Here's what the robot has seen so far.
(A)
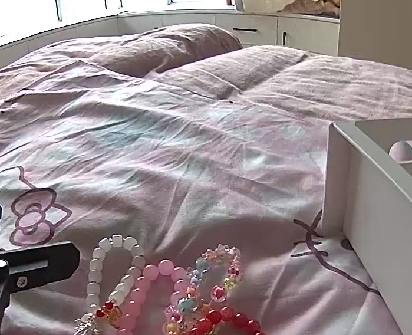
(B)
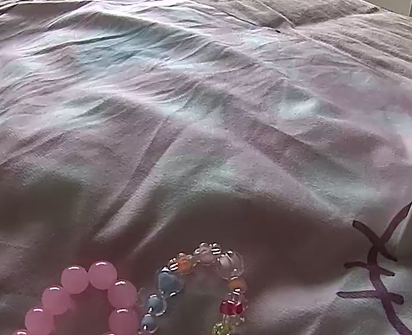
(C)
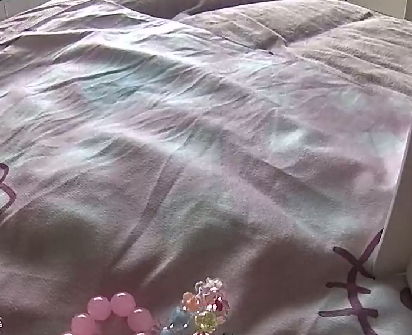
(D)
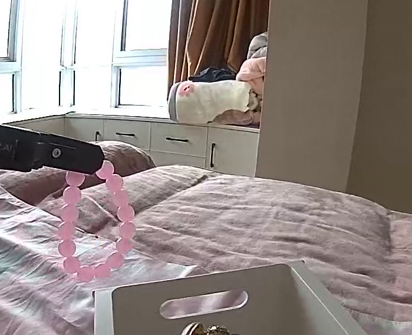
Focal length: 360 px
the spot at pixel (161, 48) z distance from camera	263.1 centimetres
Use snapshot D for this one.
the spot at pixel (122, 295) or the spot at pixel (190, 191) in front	the spot at pixel (122, 295)
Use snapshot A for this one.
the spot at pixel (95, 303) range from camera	23.7 centimetres
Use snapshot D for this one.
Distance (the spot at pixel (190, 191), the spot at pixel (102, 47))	248.2 centimetres
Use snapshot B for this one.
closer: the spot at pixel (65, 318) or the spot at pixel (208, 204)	the spot at pixel (65, 318)
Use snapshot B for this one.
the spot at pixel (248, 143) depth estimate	18.9 centimetres
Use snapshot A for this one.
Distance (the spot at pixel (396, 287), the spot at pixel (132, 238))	20.0 centimetres
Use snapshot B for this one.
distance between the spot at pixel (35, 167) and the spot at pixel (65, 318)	8.6 centimetres
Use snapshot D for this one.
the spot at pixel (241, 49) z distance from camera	221.0 centimetres
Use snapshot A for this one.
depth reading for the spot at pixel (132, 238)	28.2 centimetres
